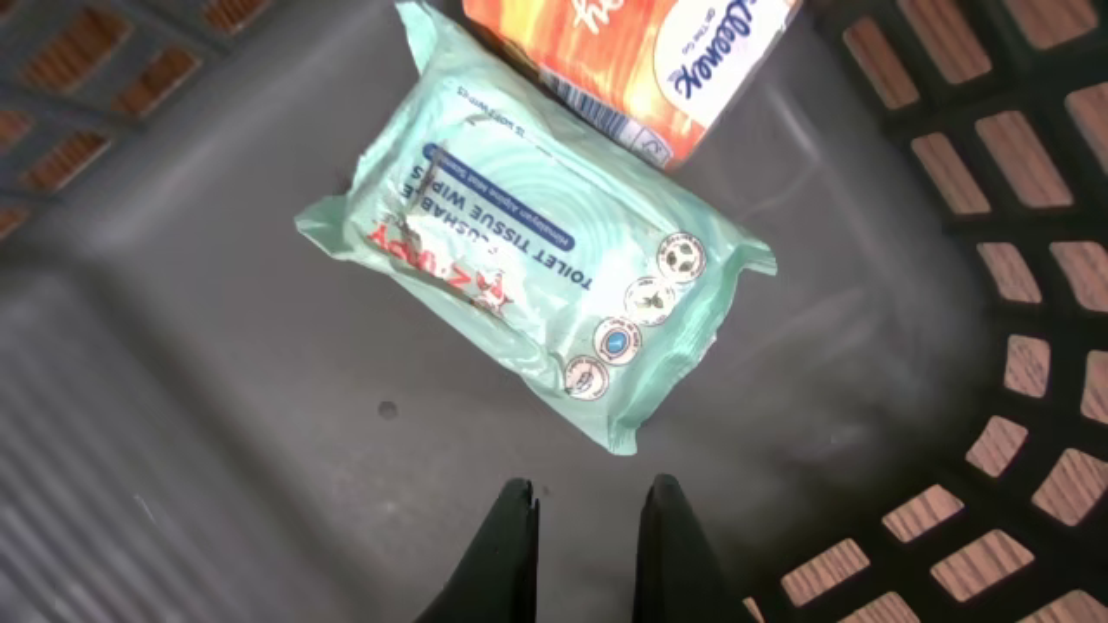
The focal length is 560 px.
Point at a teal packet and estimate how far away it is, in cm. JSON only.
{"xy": [563, 253], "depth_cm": 15.1}
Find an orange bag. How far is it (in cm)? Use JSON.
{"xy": [648, 61], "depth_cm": 14.1}
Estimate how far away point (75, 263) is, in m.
0.191
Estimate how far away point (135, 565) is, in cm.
20.9
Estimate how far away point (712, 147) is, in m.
0.172
